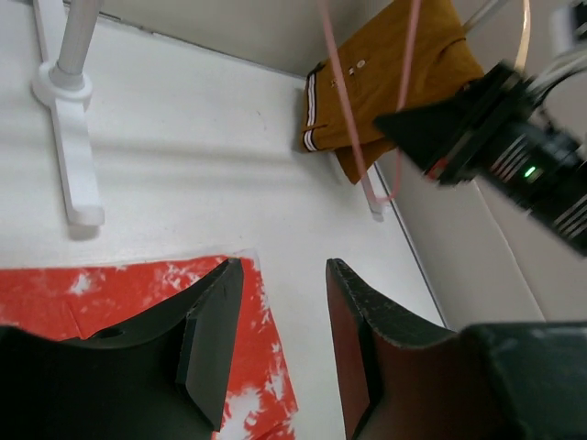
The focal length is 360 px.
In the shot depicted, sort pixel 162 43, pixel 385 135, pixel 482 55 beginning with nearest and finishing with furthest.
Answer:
pixel 385 135 < pixel 162 43 < pixel 482 55

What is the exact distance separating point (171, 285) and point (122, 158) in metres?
0.187

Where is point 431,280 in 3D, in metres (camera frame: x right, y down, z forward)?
(0.280, 0.113, 0.739)

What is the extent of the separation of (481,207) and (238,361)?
53.3 cm

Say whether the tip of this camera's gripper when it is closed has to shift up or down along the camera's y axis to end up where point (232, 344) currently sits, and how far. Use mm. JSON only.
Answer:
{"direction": "down", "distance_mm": 27}

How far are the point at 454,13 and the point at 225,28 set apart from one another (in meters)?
0.380

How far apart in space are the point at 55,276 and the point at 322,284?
33.8 centimetres

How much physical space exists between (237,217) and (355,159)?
0.244m

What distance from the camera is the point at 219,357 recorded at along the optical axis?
0.357ft

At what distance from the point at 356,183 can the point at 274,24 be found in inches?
13.20

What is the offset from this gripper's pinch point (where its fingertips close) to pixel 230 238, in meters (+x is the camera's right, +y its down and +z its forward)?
(-0.081, 0.002, 0.331)

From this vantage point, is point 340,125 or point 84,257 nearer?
point 84,257

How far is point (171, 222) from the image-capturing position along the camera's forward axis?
0.441 meters

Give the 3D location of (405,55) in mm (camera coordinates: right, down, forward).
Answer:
(165, -255, 536)

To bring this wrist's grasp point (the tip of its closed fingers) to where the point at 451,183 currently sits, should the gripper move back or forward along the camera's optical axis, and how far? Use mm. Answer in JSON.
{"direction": "forward", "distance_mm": 147}

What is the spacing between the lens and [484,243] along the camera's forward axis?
665 millimetres

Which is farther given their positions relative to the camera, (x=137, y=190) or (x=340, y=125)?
(x=340, y=125)

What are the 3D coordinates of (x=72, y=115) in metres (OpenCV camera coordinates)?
(-0.254, -0.125, 0.404)

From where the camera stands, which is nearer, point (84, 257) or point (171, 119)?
point (84, 257)

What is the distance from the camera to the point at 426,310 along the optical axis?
0.656 m

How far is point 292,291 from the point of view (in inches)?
19.70

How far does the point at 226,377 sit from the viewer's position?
119 millimetres

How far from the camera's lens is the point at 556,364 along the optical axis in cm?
3.1

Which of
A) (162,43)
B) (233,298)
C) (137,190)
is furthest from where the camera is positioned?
(162,43)

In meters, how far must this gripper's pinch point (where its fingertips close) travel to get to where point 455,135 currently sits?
0.200

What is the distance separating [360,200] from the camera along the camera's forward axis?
2.252 feet

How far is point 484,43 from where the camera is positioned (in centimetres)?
65.1
